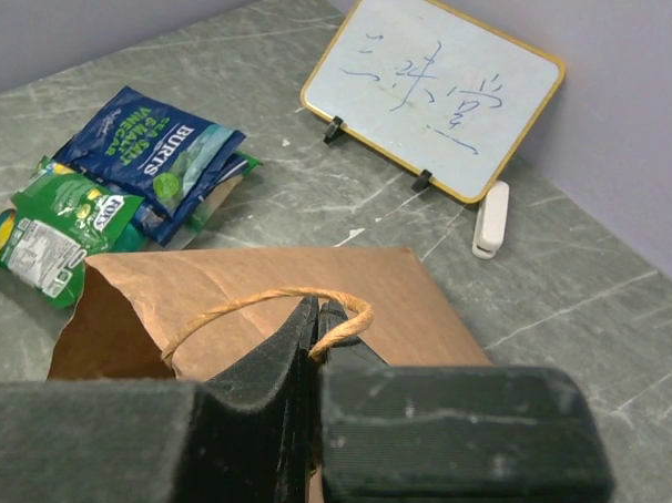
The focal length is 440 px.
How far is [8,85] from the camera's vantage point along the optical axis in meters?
0.67

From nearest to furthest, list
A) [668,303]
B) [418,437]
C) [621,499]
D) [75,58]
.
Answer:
1. [418,437]
2. [621,499]
3. [668,303]
4. [75,58]

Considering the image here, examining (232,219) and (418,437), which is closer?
(418,437)

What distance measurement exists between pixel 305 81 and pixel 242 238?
307 mm

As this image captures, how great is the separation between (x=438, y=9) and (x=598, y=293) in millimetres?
425

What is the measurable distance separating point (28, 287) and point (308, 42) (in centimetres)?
56.3

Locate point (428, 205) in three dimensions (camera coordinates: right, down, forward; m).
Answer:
(0.124, -0.062, 0.586)

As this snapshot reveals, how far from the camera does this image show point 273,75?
699 mm

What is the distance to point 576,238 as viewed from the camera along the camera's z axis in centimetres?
57.4

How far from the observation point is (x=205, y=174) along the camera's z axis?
0.51 metres

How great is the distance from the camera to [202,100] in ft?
2.17

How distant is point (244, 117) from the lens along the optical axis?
0.65m

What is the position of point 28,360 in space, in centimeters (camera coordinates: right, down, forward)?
(-32.2, 11.4, 45.3)

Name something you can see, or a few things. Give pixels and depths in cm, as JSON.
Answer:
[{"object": "large blue packet", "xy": [153, 146], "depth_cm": 52.7}]

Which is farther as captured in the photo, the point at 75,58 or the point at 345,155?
the point at 75,58

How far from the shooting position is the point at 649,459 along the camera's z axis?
441mm

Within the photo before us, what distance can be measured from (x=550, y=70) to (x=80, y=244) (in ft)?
1.92

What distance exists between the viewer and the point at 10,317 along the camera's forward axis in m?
0.47
